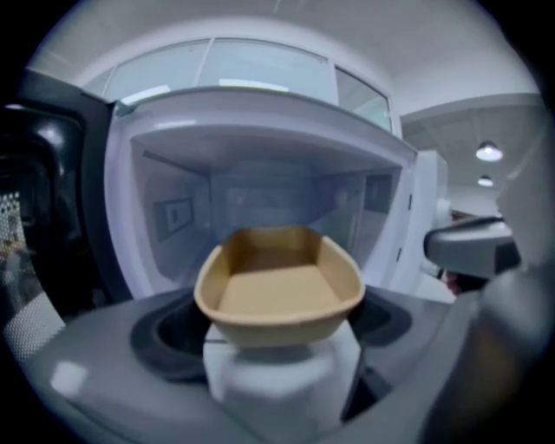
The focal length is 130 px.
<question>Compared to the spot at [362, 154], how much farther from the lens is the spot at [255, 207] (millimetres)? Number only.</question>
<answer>225</answer>
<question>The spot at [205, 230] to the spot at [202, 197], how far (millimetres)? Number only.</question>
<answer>79</answer>
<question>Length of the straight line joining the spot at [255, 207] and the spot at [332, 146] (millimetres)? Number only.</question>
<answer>257</answer>
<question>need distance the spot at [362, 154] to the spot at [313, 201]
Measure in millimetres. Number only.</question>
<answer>240</answer>
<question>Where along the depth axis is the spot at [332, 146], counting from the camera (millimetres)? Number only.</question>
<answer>102</answer>
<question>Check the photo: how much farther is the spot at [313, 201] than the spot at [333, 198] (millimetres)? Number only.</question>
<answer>85</answer>
